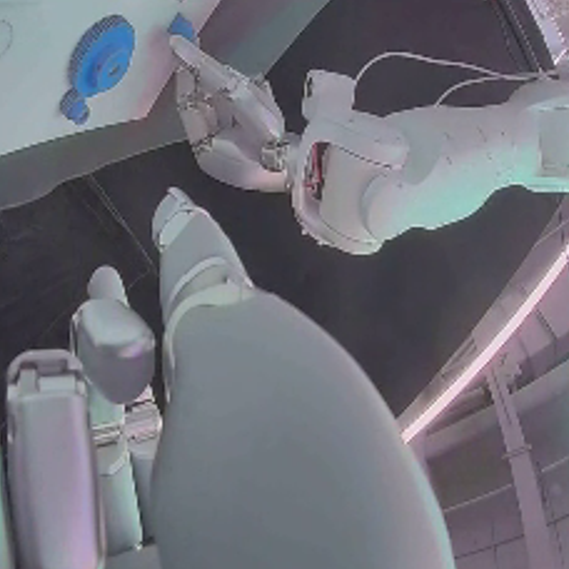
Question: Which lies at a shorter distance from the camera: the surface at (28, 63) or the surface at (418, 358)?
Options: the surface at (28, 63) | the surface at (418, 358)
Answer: the surface at (28, 63)

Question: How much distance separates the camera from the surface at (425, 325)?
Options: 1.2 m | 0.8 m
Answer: 1.2 m

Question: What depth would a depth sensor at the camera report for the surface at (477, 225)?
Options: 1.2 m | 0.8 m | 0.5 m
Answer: 1.2 m

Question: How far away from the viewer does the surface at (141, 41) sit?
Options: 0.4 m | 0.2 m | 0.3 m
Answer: 0.3 m

